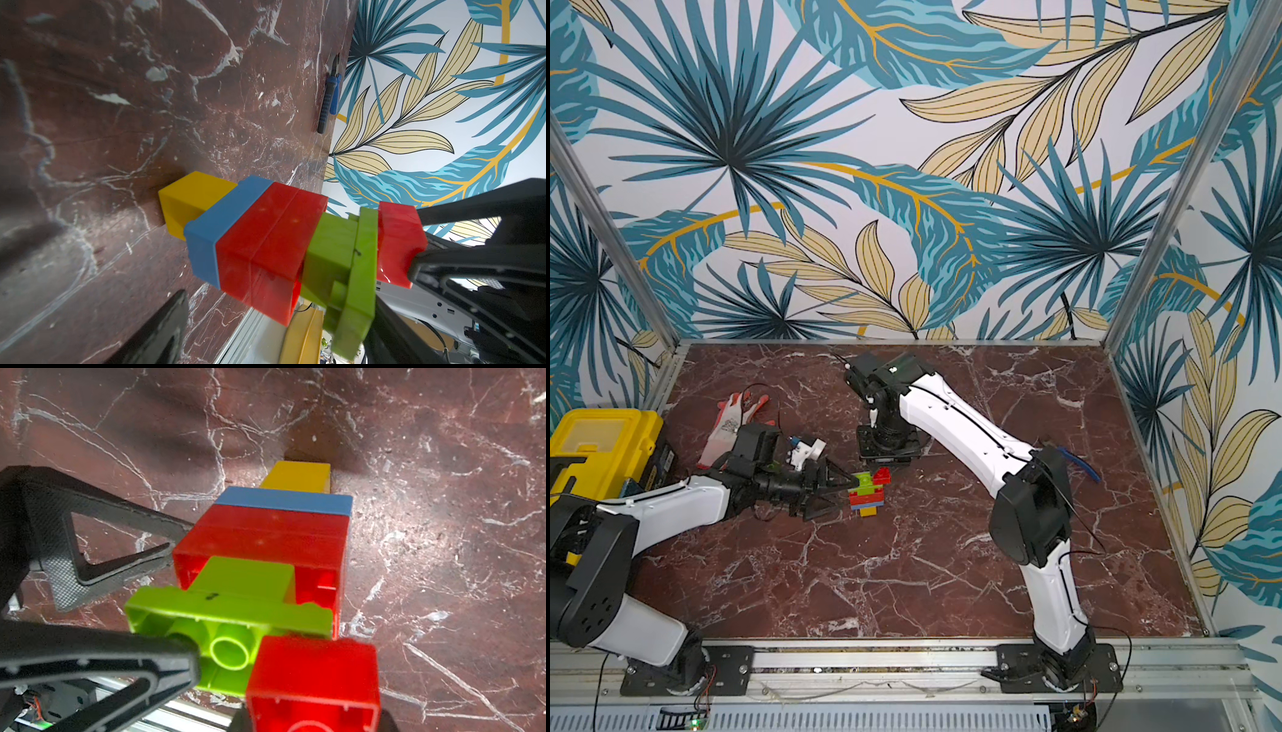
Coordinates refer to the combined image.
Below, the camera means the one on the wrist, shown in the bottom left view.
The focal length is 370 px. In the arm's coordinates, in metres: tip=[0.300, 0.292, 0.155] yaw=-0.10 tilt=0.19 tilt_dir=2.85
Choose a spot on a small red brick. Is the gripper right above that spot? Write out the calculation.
Small red brick: at (312, 717)
Spot straight below the gripper: (313, 727)
Offset right in the image ≈ 0.000 m
Offset up in the image ≈ 0.004 m
Image right, in the arm's axes = (cos(yaw), sin(yaw)) = (cos(-0.10), sin(-0.10)) = (0.995, -0.100)
Image up, in the arm's axes = (-sin(yaw), cos(yaw)) = (0.100, 0.995)
Move = offset right * image right + offset up * image up = 0.000 * (0.995, -0.100) + 0.004 * (0.100, 0.995) = (0.000, 0.004) m
New position = tip + move = (0.300, 0.292) + (0.000, 0.004) = (0.300, 0.296) m
Length of the move = sqrt(0.000^2 + 0.004^2) = 0.004 m
Lined up (within 0.02 m)? 0.004 < 0.02, so yes
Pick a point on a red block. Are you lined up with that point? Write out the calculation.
Red block: at (270, 546)
Spot straight below the gripper: (313, 727)
Offset right in the image ≈ -0.027 m
Offset up in the image ≈ 0.017 m
Image right, in the arm's axes = (cos(yaw), sin(yaw)) = (cos(-0.10), sin(-0.10)) = (0.995, -0.100)
Image up, in the arm's axes = (-sin(yaw), cos(yaw)) = (0.100, 0.995)
Move = offset right * image right + offset up * image up = -0.027 * (0.995, -0.100) + 0.017 * (0.100, 0.995) = (-0.025, 0.020) m
New position = tip + move = (0.300, 0.292) + (-0.025, 0.020) = (0.275, 0.312) m
Length of the move = sqrt((-0.025)^2 + 0.020^2) = 0.032 m
Lined up (within 0.02 m)? 0.032 >= 0.02, so no
